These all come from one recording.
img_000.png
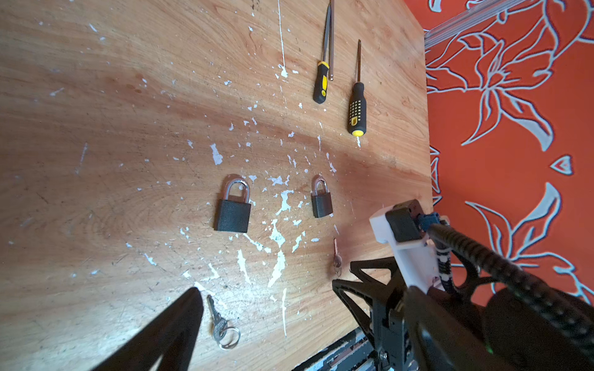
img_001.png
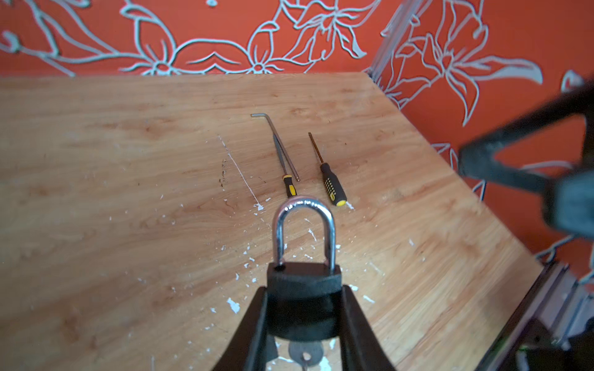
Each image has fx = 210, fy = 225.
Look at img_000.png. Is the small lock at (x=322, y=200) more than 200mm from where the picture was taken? Yep.
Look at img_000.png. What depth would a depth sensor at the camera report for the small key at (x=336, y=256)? 317mm.
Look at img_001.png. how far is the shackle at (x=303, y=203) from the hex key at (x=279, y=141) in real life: 379mm.
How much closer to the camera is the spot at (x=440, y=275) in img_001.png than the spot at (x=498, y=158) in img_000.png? 186mm.
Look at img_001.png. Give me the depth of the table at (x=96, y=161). 328mm.
